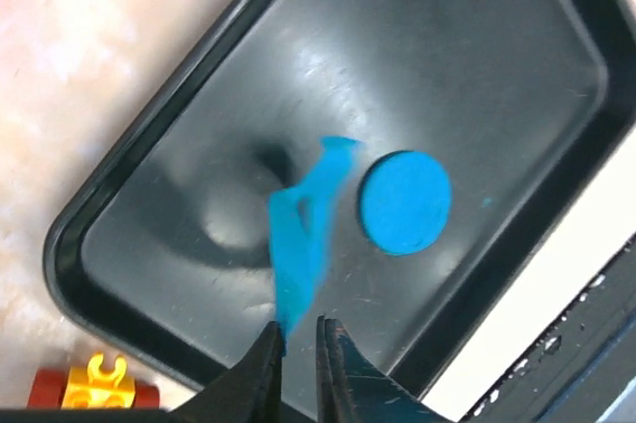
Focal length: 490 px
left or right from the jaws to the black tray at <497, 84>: right
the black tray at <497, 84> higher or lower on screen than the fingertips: higher
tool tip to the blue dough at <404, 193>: 172 mm
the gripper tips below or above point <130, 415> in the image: above
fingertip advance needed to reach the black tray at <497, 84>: 204 mm
